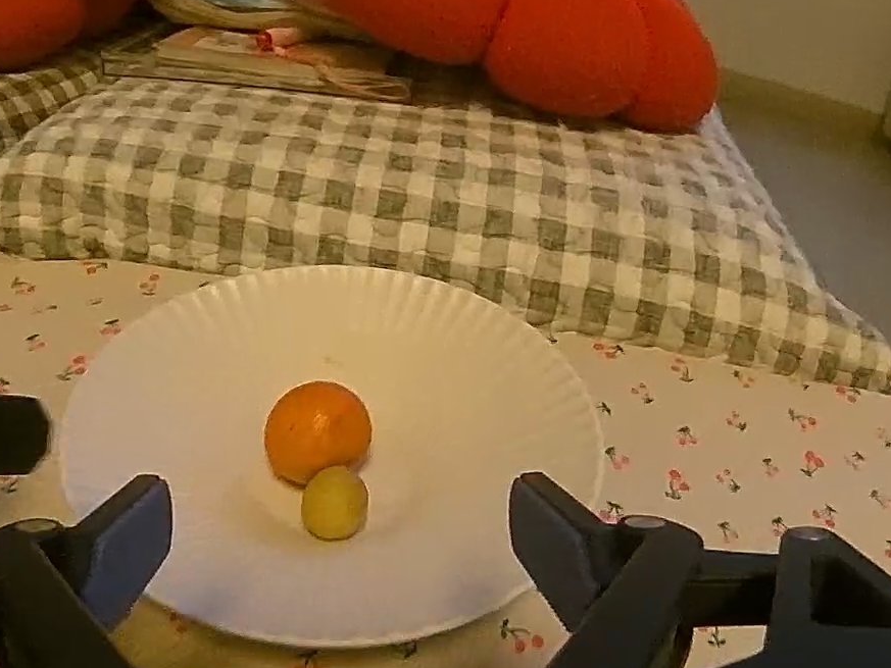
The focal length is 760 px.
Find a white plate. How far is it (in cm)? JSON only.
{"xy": [474, 403], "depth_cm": 33.0}
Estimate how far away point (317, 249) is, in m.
0.426
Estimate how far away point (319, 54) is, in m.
0.585
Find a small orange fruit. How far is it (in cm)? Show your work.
Location: (320, 426)
Edge pixels: (265, 450), (365, 409)
Span in pixels = sqrt((365 - 265)^2 + (450 - 409)^2) = 108 px
Physical span ≈ 4.3 cm
Depth = focal length * physical span / span in pixels = 760 * 4.3 / 108 = 30.3 cm
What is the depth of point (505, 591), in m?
0.224
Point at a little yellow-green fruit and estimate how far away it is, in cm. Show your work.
Location: (337, 500)
Edge pixels: (334, 466), (334, 540)
Span in pixels = 540 - 466 = 74 px
Physical span ≈ 2.8 cm
Depth = focal length * physical span / span in pixels = 760 * 2.8 / 74 = 28.8 cm
